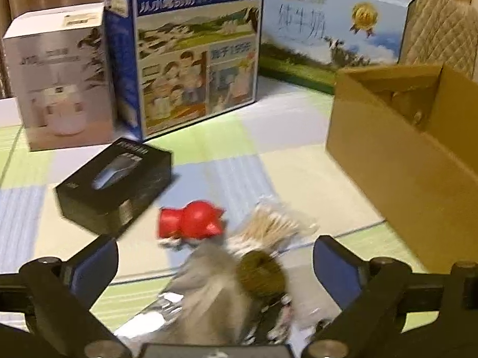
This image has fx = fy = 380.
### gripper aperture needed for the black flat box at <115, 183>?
9.0 centimeters.

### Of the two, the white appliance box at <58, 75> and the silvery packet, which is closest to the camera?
The silvery packet.

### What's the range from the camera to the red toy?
38.1 centimeters.

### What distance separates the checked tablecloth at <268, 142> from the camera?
57.0 centimeters.

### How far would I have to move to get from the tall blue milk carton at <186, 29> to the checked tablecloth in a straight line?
20.4 centimeters.

